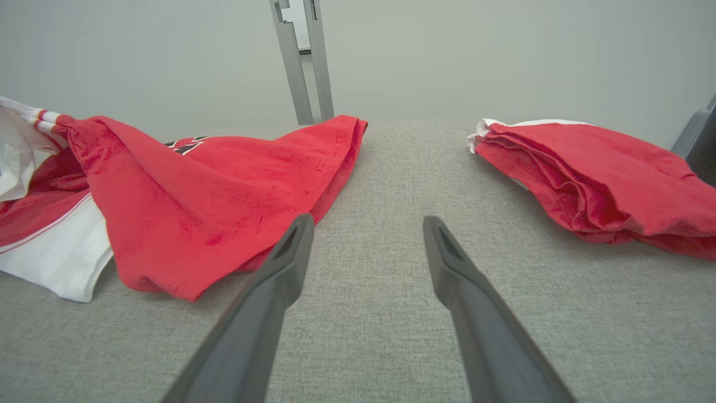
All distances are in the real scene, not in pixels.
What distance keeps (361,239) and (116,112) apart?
855 mm

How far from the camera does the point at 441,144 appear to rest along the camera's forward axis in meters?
0.307

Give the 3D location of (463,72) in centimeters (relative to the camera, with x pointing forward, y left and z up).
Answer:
(61.3, -24.1, 28.6)

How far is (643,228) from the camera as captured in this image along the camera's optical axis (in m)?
0.150

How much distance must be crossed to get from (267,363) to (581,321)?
0.560ft

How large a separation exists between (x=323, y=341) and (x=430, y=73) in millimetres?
619

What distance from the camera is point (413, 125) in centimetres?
36.3

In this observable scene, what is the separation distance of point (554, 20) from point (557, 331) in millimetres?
663

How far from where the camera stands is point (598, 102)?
64.1 centimetres

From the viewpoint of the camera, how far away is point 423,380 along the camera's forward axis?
132 millimetres

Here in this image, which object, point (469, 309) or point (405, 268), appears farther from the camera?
point (405, 268)

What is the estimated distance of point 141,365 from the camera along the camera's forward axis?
146mm

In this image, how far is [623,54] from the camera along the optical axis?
0.574 m

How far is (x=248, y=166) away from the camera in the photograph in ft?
0.770

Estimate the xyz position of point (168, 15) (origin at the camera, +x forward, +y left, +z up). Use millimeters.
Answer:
(565, 399, 392)

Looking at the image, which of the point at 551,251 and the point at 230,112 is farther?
the point at 230,112

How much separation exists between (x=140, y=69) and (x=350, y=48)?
505 mm

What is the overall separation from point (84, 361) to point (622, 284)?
32.3 centimetres

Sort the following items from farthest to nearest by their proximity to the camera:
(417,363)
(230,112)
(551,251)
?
(230,112) > (551,251) > (417,363)

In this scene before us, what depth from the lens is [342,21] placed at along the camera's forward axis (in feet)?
1.836

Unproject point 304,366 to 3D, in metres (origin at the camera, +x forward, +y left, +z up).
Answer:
(0.141, 0.027, -0.087)

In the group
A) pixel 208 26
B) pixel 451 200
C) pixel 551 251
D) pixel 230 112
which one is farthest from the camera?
pixel 230 112

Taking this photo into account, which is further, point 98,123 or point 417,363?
point 98,123
